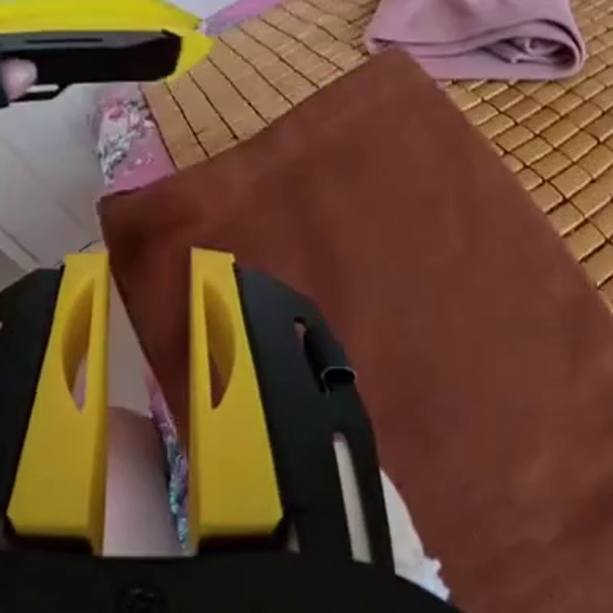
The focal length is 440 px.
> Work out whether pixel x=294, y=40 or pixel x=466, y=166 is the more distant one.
Pixel x=294, y=40
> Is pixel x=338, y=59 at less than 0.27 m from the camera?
No
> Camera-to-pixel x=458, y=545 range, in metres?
About 0.224 m
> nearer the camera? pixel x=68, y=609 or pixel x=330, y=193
Pixel x=68, y=609
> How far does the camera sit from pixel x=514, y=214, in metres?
About 0.312 m
